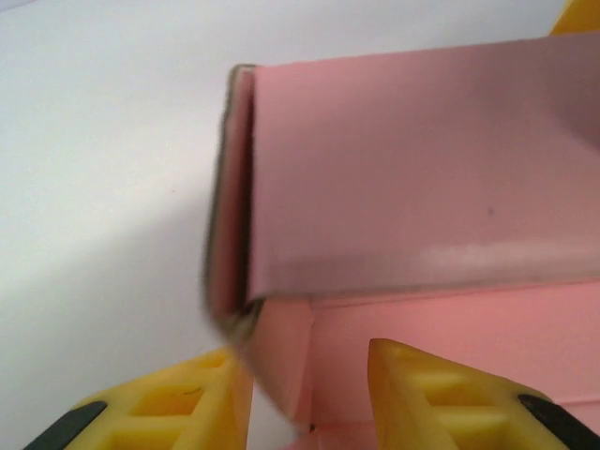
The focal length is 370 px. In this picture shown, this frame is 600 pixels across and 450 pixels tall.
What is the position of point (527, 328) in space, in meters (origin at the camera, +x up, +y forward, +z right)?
(-0.037, 0.130, 0.082)

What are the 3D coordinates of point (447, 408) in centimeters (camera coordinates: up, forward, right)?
(-3.0, 6.0, 2.5)

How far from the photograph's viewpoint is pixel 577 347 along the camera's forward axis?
0.125 meters

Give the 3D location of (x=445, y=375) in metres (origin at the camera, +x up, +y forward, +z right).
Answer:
(-0.029, 0.071, 0.029)

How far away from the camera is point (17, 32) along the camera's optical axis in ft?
0.978

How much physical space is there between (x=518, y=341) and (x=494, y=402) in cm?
8.0

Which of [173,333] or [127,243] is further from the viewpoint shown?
[127,243]

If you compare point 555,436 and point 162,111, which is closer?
point 555,436

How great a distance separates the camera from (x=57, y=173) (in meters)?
0.193

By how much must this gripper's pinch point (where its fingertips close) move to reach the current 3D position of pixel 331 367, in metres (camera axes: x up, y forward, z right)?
(-0.014, 0.033, 0.010)

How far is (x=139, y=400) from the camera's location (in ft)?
0.218

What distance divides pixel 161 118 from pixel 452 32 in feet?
0.674

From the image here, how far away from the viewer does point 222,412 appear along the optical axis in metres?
0.067

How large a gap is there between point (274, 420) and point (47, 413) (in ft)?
0.252

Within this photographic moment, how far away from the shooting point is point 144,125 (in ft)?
0.699

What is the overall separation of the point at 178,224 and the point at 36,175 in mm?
92

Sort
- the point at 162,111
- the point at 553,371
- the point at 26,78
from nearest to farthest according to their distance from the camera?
1. the point at 553,371
2. the point at 162,111
3. the point at 26,78

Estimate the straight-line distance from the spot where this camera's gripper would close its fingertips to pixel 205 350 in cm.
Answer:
5.4

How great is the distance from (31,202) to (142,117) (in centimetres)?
7.5

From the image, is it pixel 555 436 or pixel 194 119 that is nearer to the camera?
pixel 555 436

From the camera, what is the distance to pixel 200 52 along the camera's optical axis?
10.23 inches

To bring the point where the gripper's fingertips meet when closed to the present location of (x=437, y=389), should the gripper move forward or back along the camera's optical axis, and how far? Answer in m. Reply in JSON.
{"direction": "back", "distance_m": 0.022}

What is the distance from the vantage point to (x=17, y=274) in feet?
0.514

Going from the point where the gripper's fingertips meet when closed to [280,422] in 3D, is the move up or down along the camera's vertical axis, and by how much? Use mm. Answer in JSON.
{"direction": "down", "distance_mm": 29}

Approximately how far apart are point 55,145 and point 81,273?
9.6cm

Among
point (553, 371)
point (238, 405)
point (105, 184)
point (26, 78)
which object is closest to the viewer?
point (238, 405)

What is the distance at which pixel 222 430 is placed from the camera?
6.7 cm
